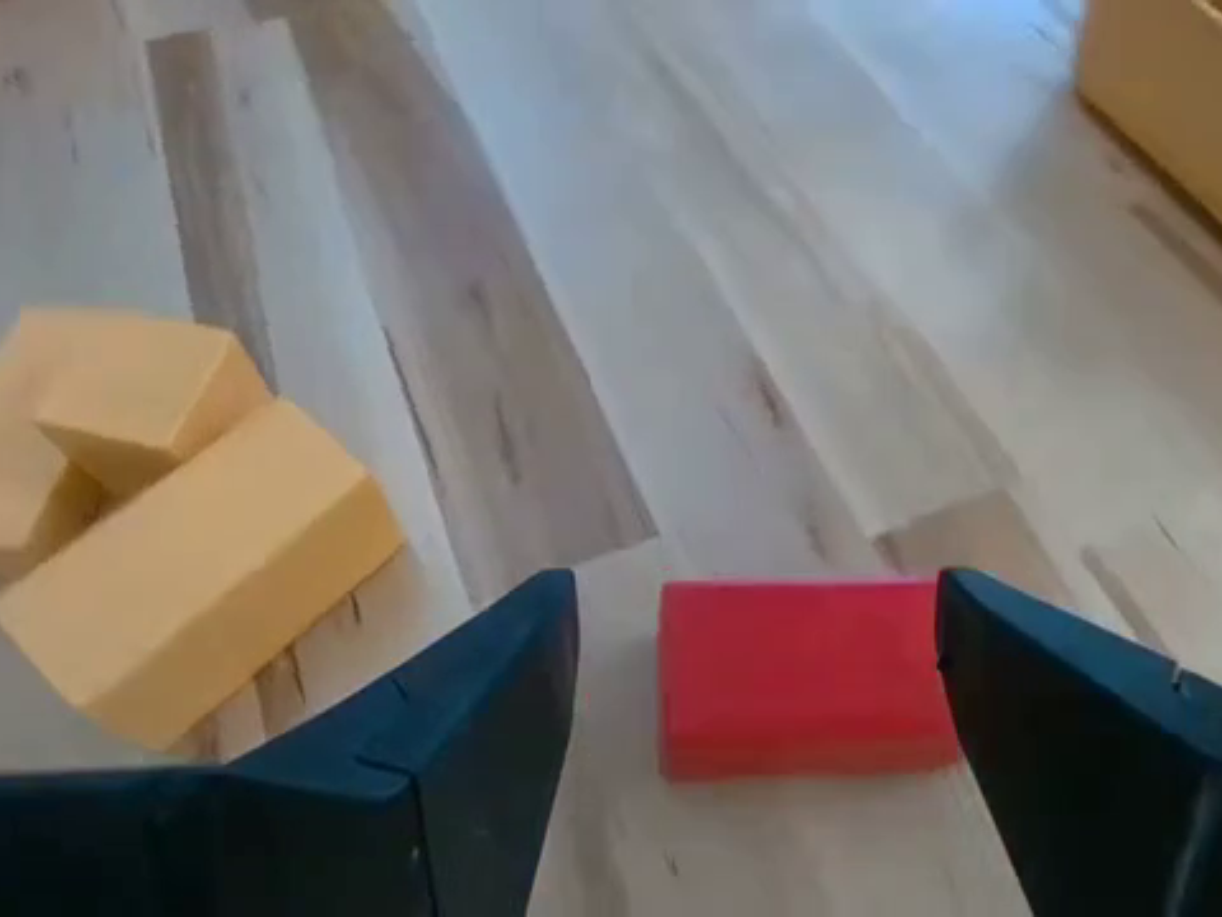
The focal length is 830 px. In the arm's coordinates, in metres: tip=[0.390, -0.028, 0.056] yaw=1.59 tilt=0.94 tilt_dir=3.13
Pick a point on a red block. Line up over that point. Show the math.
Red block: at (803, 676)
Spot straight below the gripper: (744, 692)
Offset right in the image ≈ 0.010 m
Offset up in the image ≈ 0.003 m
Image right, in the arm's axes = (cos(yaw), sin(yaw)) = (cos(1.59), sin(1.59)) = (-0.019, 1.000)
Image up, in the arm's axes = (-sin(yaw), cos(yaw)) = (-1.000, -0.019)
Move = offset right × image right + offset up × image up = 0.010 × (-0.019, 1.000) + 0.003 × (-1.000, -0.019) = (-0.003, 0.010) m
Target = tip + move = (0.390, -0.028) + (-0.003, 0.010) = (0.387, -0.018) m
Distance to move = √((-0.003)² + 0.010²) = 0.010 m
Lined up before the move (within 0.02 m)? 0.010 < 0.02, so yes
